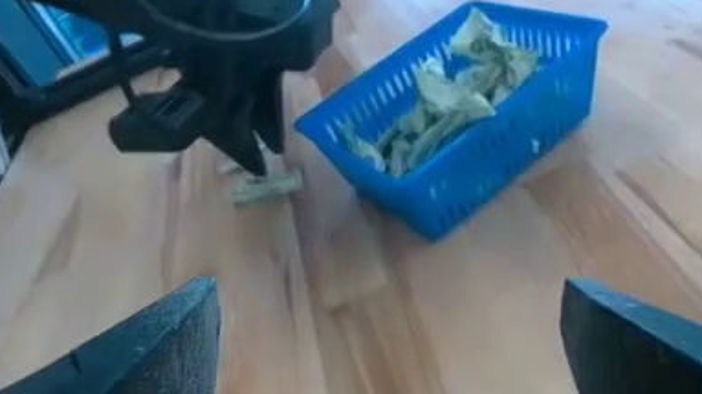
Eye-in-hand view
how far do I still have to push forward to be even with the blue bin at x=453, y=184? 0.198 meters.
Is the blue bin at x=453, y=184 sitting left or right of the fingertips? Pretty sure it's right.
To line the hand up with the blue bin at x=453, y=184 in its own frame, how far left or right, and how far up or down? The gripper should go 0.045 meters to the right and 0.046 meters down.
